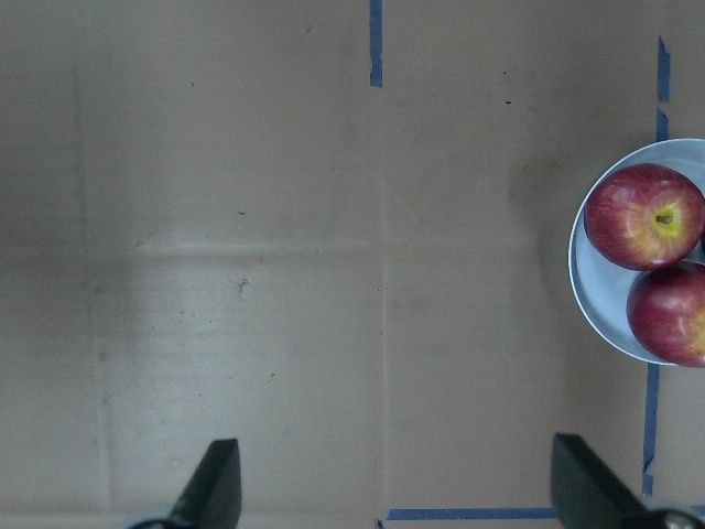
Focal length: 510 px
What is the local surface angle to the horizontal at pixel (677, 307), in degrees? 42
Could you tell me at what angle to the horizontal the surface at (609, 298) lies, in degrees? 1
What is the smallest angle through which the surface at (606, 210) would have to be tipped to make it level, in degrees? 68
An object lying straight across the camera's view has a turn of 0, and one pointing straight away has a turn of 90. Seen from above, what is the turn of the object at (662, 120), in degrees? 87
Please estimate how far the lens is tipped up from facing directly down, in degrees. 6
